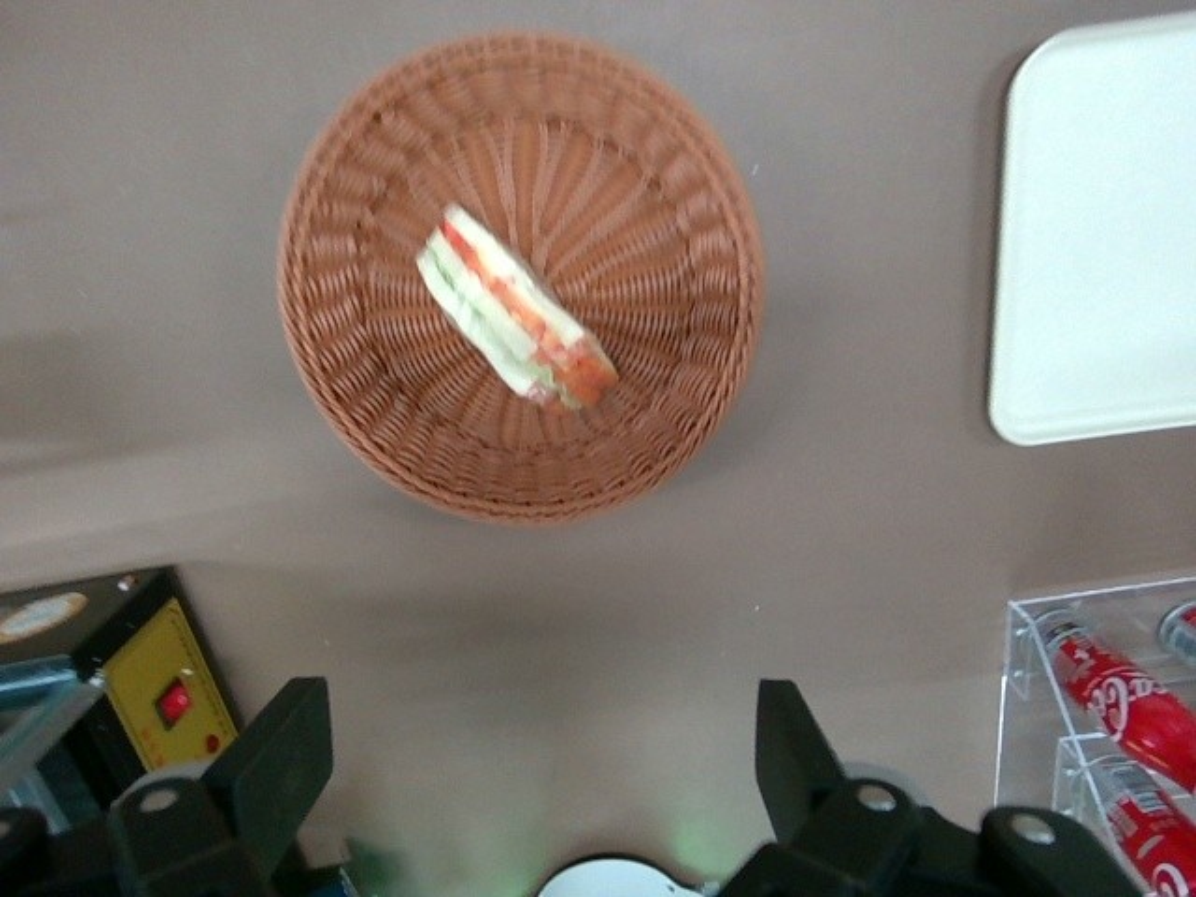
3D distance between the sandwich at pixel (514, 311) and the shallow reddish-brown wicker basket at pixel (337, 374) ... 14.2 cm
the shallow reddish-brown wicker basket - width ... 29.1 cm
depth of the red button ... 53.2 cm
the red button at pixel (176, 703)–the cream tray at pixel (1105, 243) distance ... 73.0 cm
